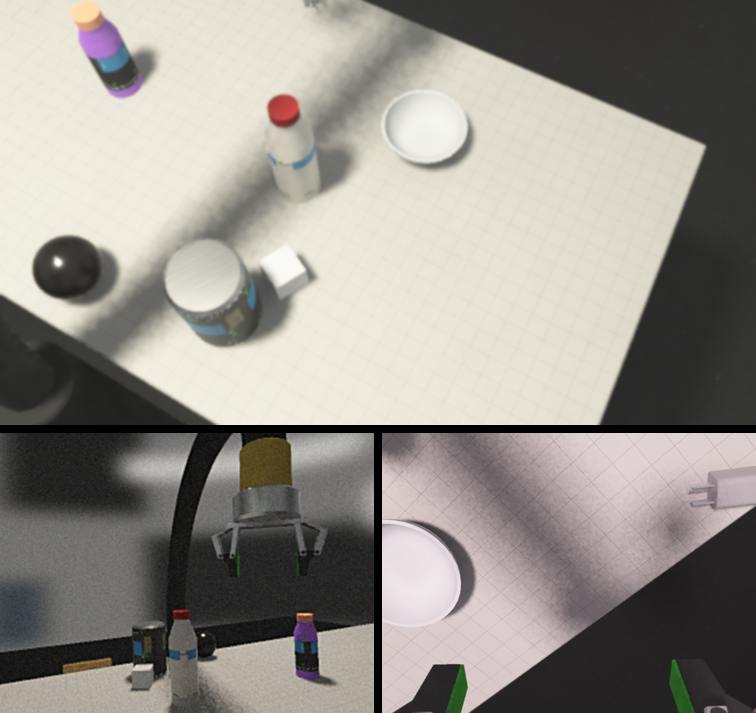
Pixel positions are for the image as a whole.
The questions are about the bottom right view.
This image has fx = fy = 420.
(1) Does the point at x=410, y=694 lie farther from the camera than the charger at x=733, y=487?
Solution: yep
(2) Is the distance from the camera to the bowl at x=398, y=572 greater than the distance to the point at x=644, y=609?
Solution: nope
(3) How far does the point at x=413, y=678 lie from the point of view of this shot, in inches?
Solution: It's about 16.6 in away.
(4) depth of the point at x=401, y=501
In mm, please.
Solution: It's 329 mm away.
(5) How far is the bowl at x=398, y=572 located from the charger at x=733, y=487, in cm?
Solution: About 27.6 cm, straight-line.
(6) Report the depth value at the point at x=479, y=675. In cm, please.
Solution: Maybe 41.8 cm.
